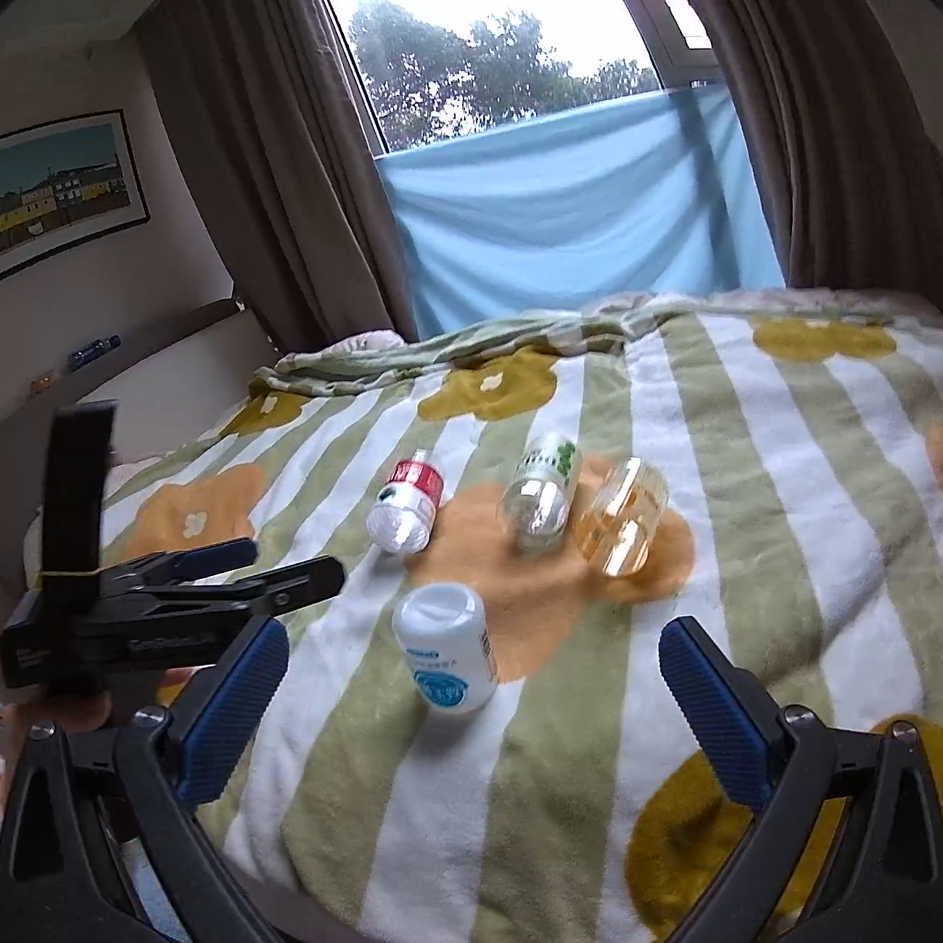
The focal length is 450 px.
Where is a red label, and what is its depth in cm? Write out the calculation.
Location: (423, 476)
Opposite edges: (395, 467), (442, 490)
Size in pixels = sqrt((442 - 395)^2 + (490 - 467)^2) = 52 px
Physical size: about 5.6 cm
Depth = focal length * physical size / size in pixels = 450 * 5.6 / 52 = 48.5 cm
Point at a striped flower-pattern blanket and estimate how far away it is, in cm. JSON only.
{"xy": [342, 800], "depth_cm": 23.5}
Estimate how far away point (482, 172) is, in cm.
101.3
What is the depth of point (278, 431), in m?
0.817
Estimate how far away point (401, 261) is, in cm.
115.0
